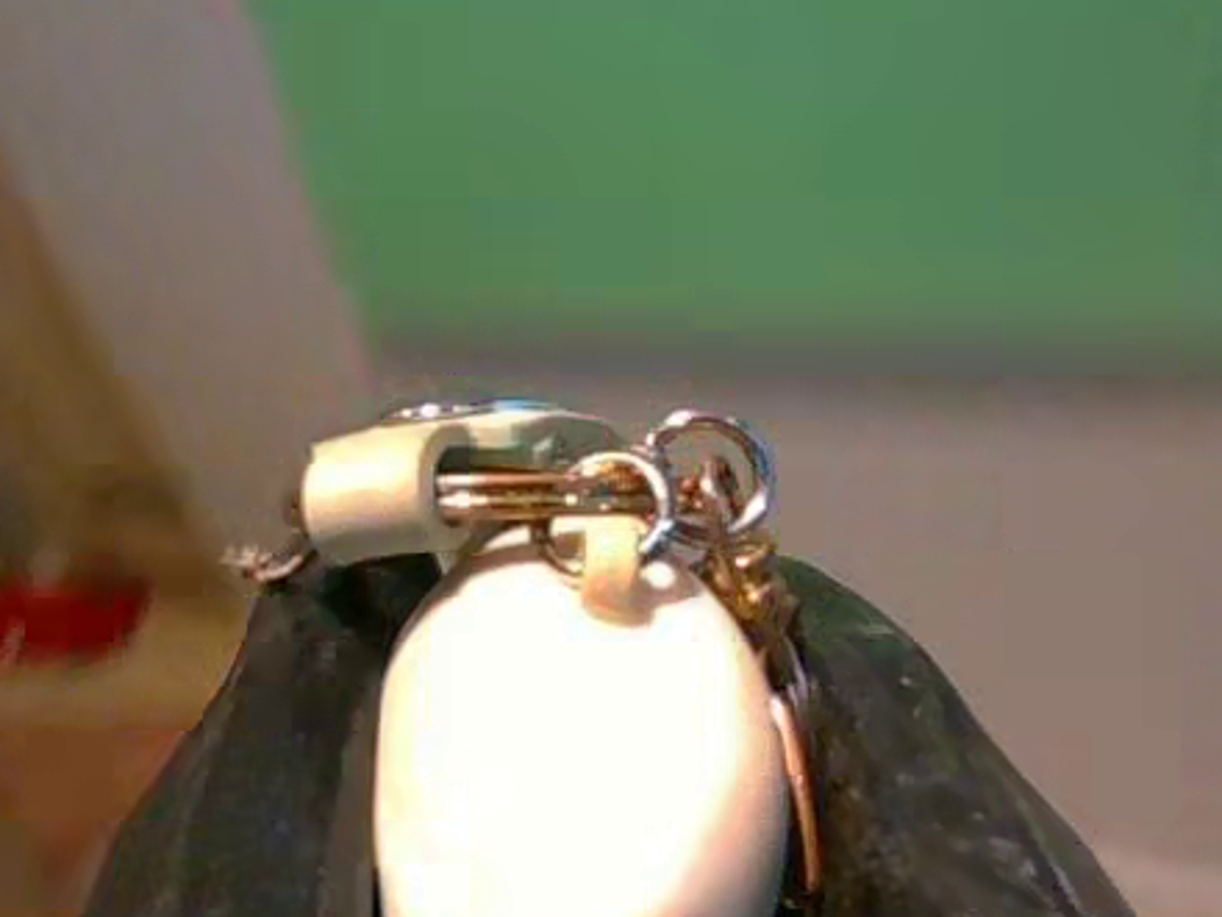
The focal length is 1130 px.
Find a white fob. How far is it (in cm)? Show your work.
Location: (584, 801)
Opposite edges: (379, 855), (784, 855)
Size in pixels = 784 - 379 = 405 px
Actual size: about 2.4 cm
Distance from the camera = focal length * actual size / size in pixels = 1130 * 2.4 / 405 = 6.7 cm
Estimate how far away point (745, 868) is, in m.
0.07
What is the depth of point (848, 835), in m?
0.06
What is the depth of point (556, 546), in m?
0.08
